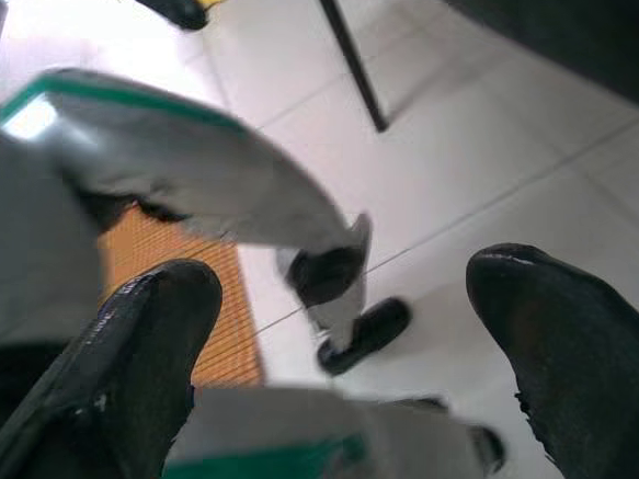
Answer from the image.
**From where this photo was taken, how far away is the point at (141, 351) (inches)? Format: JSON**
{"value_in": 2.7}

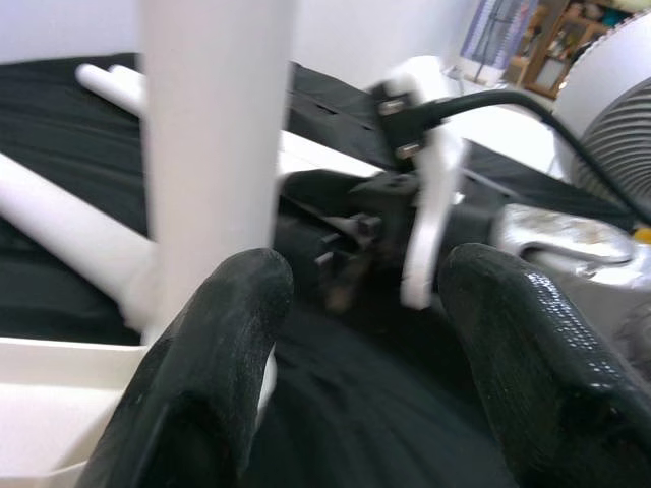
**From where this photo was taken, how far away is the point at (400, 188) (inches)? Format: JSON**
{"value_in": 8.3}

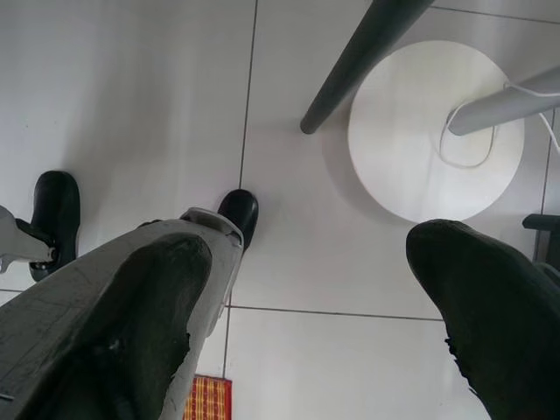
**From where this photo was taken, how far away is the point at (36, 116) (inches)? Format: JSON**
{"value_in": 24.0}

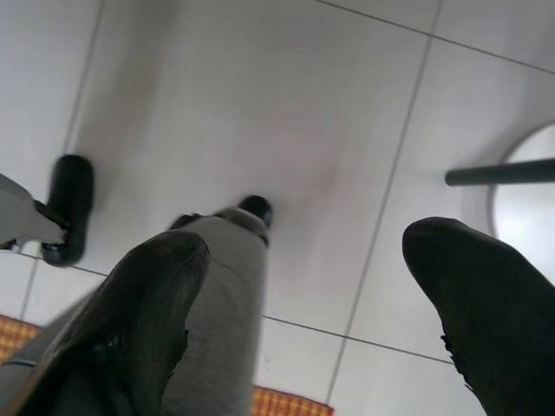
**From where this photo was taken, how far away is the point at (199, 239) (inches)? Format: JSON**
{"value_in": 3.7}

